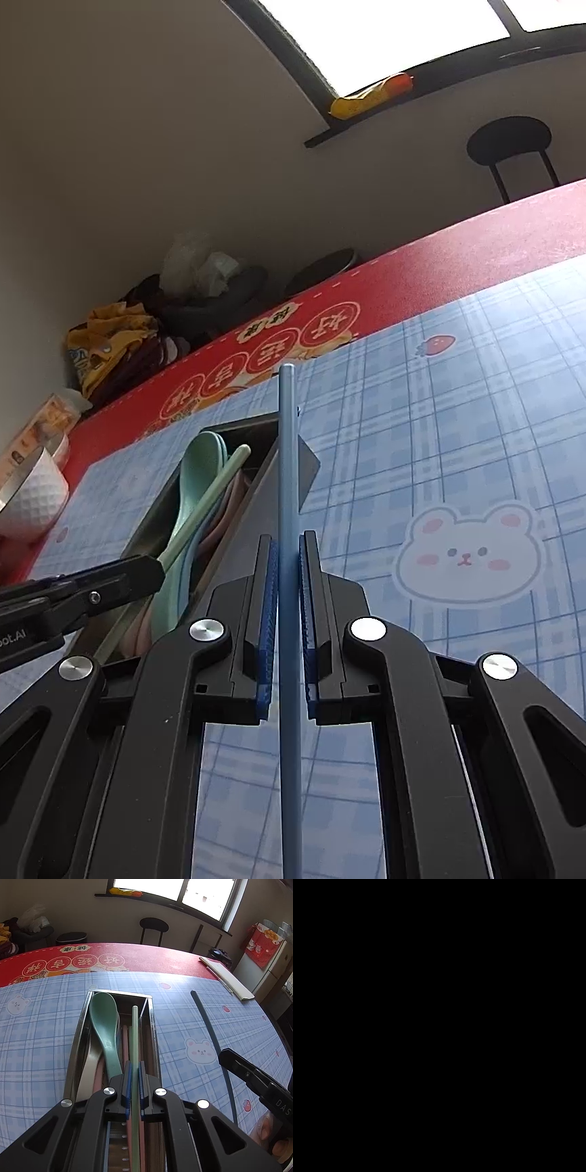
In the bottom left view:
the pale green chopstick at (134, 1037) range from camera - 5.4 in
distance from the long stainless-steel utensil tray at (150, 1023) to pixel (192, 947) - 59.0 in
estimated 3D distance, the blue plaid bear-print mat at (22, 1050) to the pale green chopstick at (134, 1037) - 6.7 in
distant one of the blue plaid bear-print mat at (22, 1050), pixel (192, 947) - pixel (192, 947)
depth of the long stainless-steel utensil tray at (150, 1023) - 7.1 in
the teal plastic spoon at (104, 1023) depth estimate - 6.7 in
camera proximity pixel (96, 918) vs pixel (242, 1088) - pixel (242, 1088)
